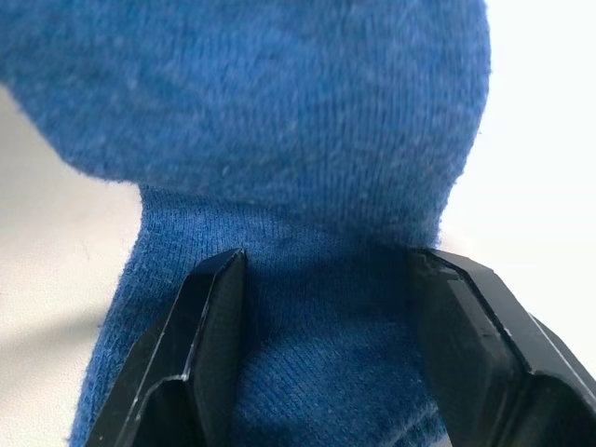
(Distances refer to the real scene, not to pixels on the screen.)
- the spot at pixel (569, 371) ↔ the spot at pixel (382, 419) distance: 3.9 centimeters
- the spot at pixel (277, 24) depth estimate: 6.6 centimeters
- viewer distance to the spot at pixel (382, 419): 8.0 centimeters
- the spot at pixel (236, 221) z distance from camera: 9.6 centimeters
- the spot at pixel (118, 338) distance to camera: 9.0 centimeters
